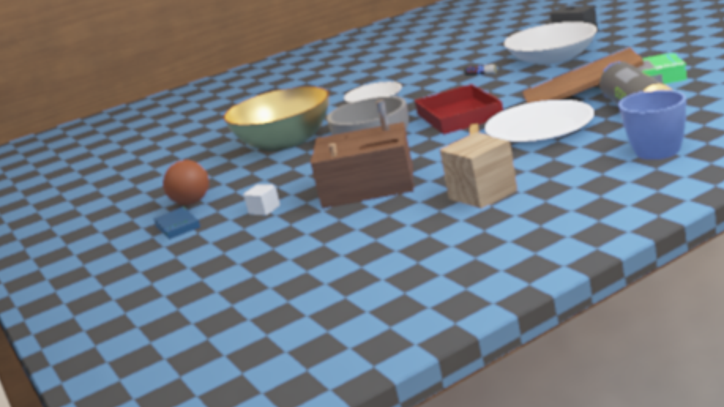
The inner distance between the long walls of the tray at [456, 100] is 3.4 inches.
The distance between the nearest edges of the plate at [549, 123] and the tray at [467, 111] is 0.6 inches.
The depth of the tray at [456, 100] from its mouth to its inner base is 0.8 inches.
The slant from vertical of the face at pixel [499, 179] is 0 deg.
